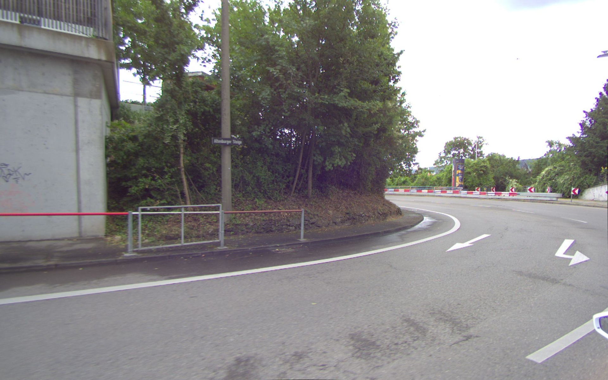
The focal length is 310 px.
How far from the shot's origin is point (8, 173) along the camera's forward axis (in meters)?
6.99

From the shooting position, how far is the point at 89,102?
12771 millimetres

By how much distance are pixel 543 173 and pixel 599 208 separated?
15.5m

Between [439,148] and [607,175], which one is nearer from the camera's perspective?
[607,175]

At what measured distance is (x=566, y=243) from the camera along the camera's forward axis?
30.1ft

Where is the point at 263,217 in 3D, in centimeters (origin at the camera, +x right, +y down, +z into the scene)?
(-143, 80, 1033)

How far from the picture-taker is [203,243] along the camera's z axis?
26.7 ft

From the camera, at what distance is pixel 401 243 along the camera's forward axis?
926 cm

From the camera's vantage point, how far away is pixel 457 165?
41.5 meters

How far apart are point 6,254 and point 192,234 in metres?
3.49

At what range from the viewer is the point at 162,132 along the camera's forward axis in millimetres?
10261

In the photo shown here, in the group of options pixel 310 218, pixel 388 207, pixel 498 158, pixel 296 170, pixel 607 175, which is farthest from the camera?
pixel 498 158

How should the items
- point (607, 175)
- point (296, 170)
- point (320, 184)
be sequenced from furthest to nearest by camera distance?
point (607, 175), point (320, 184), point (296, 170)

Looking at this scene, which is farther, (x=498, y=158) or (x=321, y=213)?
(x=498, y=158)

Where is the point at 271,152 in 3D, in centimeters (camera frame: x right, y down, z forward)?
(-137, -151, 1239)

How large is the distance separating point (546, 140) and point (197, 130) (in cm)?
5756

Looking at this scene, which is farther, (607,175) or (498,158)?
(498,158)

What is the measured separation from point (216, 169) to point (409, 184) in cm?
4421

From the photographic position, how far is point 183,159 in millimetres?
9884

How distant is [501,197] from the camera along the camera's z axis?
32.5m

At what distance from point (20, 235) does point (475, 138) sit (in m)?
61.7

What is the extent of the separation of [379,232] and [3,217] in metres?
10.9

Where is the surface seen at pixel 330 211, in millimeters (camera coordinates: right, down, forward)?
(997, 766, 12804)
